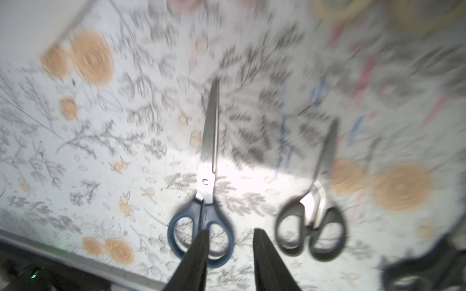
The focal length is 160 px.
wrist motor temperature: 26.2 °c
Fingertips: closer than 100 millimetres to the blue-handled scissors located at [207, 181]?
yes
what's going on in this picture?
a gripper's dark fingertips are pointing at scissors lying on a pale surface with a floral print, with some blurry things off to the right.
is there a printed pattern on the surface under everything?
yes, there is
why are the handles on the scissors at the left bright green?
they're not green, those handles are a dark blue.
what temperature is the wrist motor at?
the wrist motor is at 26.2 °c.
